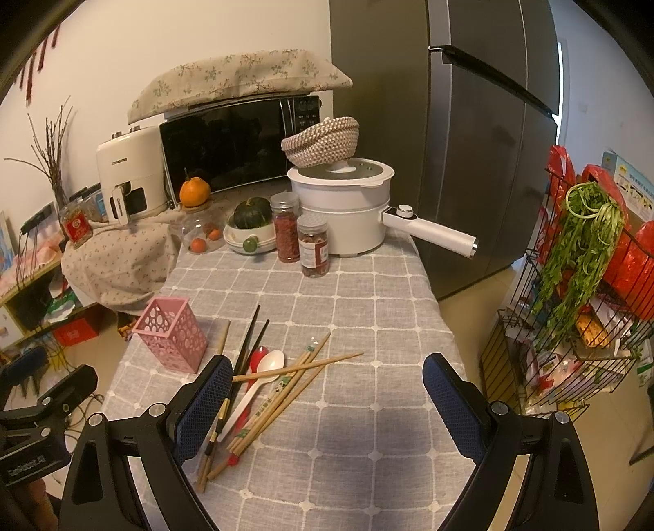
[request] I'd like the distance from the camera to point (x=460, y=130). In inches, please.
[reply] Around 17.7 in
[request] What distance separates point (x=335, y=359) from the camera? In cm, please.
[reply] Around 36.2 cm
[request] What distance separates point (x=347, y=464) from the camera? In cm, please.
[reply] Around 24.2 cm
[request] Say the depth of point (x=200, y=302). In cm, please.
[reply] Around 46.2 cm
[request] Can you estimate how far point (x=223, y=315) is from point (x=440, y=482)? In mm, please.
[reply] Around 436 mm
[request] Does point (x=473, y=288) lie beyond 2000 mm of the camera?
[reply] No
